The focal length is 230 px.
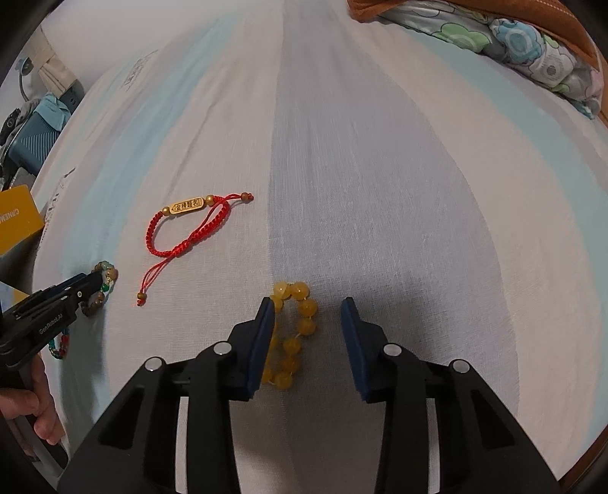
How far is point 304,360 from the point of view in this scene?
4.55 inches

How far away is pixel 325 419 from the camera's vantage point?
10.1 centimetres

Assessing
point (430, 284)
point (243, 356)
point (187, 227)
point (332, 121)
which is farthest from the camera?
point (332, 121)

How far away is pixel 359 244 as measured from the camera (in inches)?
5.44

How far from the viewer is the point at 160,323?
0.131 m

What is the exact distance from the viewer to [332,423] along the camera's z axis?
99mm

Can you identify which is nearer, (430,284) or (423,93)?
(430,284)

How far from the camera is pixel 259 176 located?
0.169 meters

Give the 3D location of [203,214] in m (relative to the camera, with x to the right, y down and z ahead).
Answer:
(-0.079, -0.025, 0.159)

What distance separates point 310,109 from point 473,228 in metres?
0.181

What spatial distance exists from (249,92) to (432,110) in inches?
8.48

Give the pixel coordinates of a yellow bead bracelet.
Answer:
[301,324]

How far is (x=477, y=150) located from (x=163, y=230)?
279 mm

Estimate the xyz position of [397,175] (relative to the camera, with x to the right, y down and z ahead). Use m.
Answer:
(0.063, -0.052, 0.156)

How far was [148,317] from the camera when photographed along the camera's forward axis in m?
0.133

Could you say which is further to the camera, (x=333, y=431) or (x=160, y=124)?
(x=160, y=124)

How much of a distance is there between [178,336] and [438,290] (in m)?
0.164

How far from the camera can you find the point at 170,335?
0.127 metres
